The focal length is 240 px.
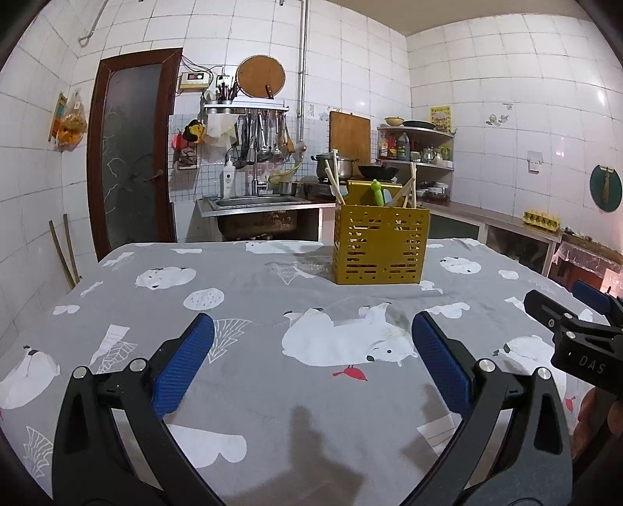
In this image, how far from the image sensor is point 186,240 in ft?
4.948

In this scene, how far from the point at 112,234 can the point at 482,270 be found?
1.938 meters

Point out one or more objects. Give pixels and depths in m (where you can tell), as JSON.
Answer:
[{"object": "green utensil", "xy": [377, 192], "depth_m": 0.404}, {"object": "sink", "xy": [253, 202]}, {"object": "yellow perforated utensil holder", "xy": [381, 245], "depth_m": 0.371}]

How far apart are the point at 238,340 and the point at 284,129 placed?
5.304ft

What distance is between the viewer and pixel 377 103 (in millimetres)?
1934

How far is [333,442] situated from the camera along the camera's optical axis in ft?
0.436

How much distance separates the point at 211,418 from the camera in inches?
5.65

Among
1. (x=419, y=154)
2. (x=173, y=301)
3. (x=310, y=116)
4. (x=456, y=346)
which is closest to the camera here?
(x=456, y=346)

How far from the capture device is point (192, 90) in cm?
120.7

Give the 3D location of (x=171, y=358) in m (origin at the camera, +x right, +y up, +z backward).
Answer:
(-0.050, -0.039, -0.069)

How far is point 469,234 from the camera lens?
1.365 meters

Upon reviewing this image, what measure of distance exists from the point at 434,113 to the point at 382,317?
2.468 meters

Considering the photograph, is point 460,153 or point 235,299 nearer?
point 235,299

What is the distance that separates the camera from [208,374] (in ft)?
0.621

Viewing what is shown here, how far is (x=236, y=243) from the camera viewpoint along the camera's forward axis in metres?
0.558

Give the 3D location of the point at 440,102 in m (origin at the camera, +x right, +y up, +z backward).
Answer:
(1.280, 1.453, -1.821)

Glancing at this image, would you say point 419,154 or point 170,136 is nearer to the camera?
point 170,136

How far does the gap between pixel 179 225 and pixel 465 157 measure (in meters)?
2.423
